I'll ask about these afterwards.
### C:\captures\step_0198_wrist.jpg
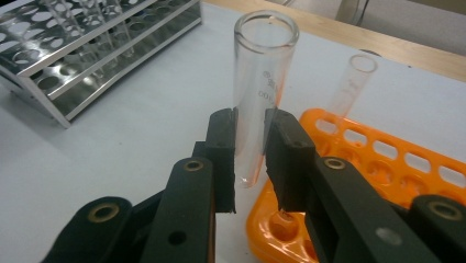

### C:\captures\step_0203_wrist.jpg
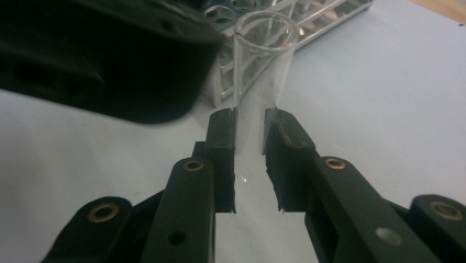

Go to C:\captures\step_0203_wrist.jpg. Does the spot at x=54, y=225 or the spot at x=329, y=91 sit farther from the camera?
spot at x=329, y=91

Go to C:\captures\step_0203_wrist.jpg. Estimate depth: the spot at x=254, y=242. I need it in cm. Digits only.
15.1

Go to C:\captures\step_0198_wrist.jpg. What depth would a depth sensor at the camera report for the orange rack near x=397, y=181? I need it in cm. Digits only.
16.2

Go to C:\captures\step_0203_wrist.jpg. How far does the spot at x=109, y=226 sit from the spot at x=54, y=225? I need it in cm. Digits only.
13.8

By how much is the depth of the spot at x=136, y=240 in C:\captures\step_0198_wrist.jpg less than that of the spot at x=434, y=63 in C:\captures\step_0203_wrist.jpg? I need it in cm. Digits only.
18.5

